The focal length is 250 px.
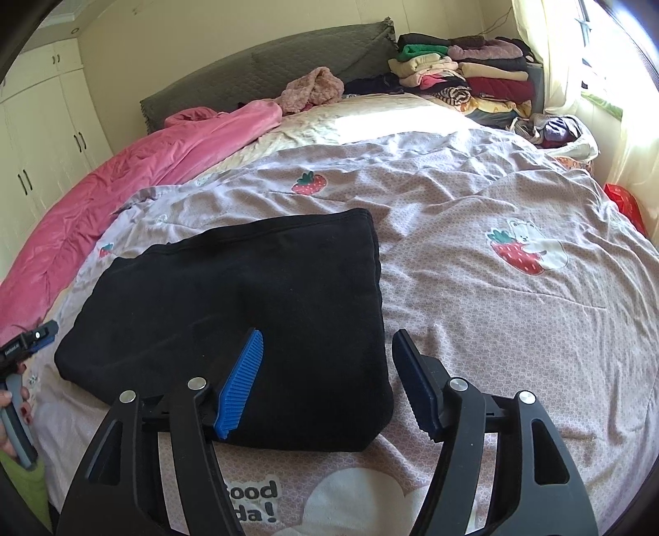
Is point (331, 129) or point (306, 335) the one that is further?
point (331, 129)

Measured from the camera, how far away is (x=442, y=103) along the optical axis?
1.089 m

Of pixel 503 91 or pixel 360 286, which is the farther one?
pixel 503 91

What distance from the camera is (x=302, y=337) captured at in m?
0.163

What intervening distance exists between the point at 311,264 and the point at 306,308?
4.7cm

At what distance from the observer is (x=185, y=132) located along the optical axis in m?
0.785

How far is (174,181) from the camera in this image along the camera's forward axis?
0.696 metres

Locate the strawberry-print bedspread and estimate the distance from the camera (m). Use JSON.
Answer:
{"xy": [474, 198], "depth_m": 0.243}

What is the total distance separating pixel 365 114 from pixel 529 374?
3.203ft

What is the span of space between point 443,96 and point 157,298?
1.558 metres

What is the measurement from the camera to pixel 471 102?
1.036 m

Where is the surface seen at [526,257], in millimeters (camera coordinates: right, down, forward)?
(188, -12, 184)

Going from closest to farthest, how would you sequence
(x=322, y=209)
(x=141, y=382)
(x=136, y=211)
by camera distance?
1. (x=141, y=382)
2. (x=322, y=209)
3. (x=136, y=211)

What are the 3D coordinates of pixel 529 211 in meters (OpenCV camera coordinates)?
(0.247, -0.071, 0.230)

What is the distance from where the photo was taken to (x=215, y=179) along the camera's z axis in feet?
1.756

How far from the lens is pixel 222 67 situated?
4.521 ft

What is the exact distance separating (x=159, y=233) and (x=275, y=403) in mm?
398

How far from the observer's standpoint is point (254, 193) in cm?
38.6
